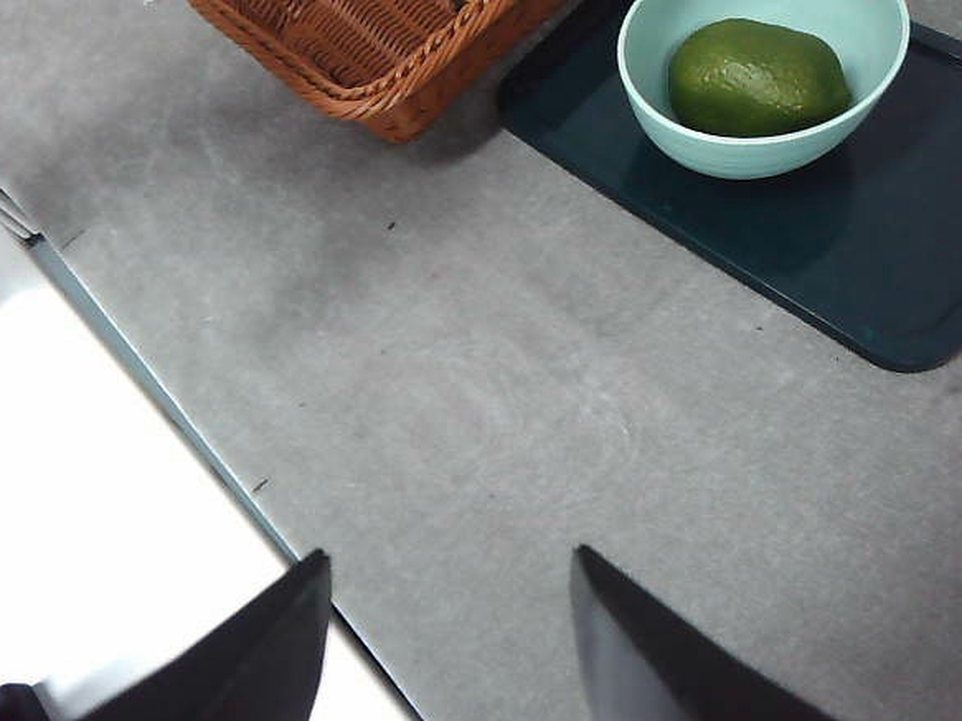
How far are you from the dull green avocado? Measure from the fingertips.
[A] 128.6cm
[B] 61.4cm
[C] 29.3cm
[C] 29.3cm
Euclidean distance, fingertips → the teal bowl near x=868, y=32?
[A] 161.4cm
[B] 33.4cm
[C] 73.4cm
[B] 33.4cm
How far laterally do the gripper fingers have to travel to be aligned with the dark tray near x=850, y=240?
[A] 18.2cm to the left
[B] 18.2cm to the right
[B] 18.2cm to the right
For alignment with the dark tray, how much vertical motion in the tool frame does the gripper need?
1.5cm up
tcp to the dark tray along the approach axis, how far
[A] 23.6cm
[B] 11.7cm
[A] 23.6cm
